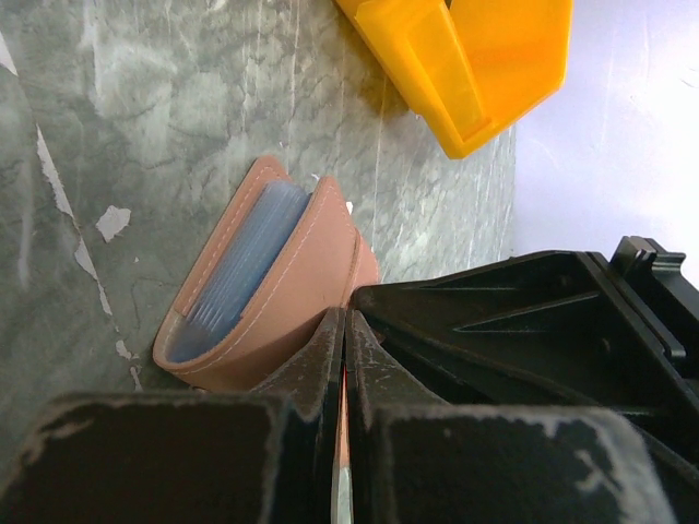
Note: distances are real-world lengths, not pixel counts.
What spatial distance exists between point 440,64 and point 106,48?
0.125 metres

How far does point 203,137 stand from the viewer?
11.9 centimetres

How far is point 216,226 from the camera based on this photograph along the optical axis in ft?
0.413

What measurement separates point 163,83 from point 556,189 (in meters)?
0.643

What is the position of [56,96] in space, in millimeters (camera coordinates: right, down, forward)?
(-59, -34, 86)

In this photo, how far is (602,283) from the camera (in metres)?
0.135

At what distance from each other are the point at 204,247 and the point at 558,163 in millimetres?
623

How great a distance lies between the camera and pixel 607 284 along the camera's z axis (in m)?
0.135

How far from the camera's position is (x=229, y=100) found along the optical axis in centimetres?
12.7

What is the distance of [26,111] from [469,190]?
0.352m

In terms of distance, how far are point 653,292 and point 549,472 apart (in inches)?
5.28

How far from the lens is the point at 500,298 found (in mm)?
151

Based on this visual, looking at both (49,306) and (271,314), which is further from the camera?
(271,314)

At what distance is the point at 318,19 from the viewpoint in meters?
0.161

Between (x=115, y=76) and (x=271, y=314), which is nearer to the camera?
(x=115, y=76)

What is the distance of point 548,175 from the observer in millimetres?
632

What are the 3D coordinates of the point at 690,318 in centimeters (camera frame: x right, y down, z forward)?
(9.8, 1.5, 12.1)

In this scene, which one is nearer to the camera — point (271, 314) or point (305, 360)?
point (305, 360)

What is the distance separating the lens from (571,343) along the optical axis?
134 millimetres

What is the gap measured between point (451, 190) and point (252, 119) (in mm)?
230

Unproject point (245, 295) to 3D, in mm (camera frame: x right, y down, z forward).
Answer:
(-29, 8, 118)

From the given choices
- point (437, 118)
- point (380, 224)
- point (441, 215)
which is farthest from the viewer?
point (441, 215)

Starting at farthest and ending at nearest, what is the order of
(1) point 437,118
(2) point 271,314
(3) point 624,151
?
(3) point 624,151 > (1) point 437,118 > (2) point 271,314
